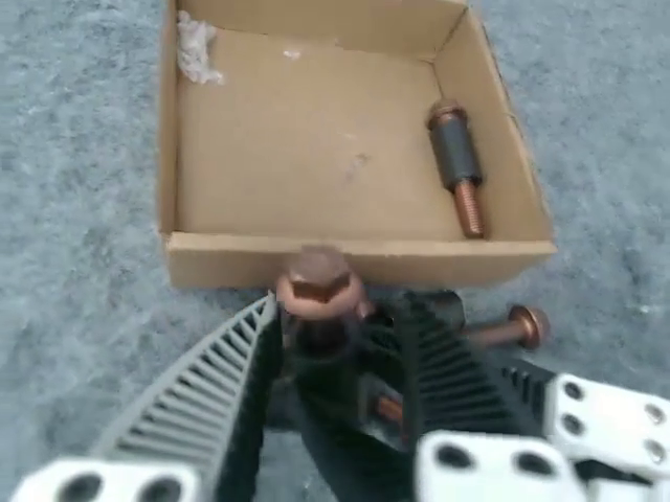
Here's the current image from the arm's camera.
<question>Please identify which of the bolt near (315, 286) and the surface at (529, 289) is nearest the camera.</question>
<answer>bolt near (315, 286)</answer>
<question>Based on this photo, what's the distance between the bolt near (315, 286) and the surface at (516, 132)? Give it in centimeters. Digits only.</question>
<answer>16.3</answer>
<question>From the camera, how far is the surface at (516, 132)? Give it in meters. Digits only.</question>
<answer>0.228</answer>
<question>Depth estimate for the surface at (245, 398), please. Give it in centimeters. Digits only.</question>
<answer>9.1</answer>
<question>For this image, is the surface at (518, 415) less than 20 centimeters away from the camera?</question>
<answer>yes</answer>
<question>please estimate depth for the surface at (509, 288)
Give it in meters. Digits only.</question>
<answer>0.228</answer>
